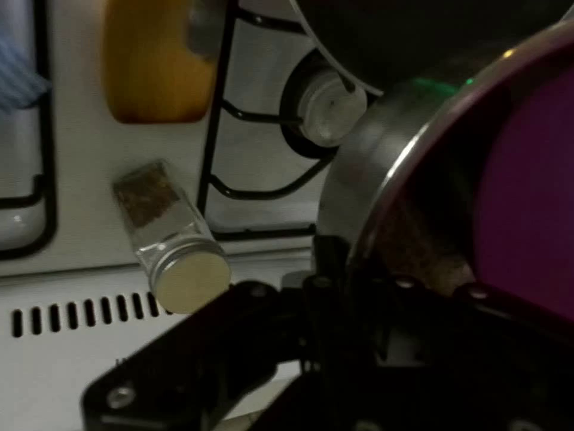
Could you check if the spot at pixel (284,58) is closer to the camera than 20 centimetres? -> No
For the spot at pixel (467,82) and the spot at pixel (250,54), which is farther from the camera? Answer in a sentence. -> Looking at the spot at pixel (467,82) and the spot at pixel (250,54), the one further back is the spot at pixel (250,54).
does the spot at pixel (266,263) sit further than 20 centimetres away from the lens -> Yes
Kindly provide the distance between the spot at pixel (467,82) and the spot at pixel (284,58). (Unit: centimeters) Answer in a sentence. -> The actual distance between the spot at pixel (467,82) and the spot at pixel (284,58) is close to 21.1 centimetres.
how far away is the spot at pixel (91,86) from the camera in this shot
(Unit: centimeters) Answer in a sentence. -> The z-distance from the camera to the spot at pixel (91,86) is 25.2 centimetres.
